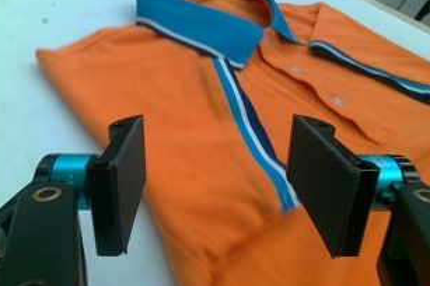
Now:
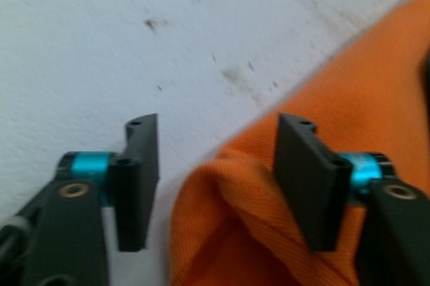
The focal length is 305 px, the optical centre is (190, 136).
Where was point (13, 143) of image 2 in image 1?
hidden
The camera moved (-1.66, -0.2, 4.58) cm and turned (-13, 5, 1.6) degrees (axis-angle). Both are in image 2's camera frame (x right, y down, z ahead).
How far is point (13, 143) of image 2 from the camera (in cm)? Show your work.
Same point in image 1: hidden, so can't triangulate
Depth ~ 11.0 cm
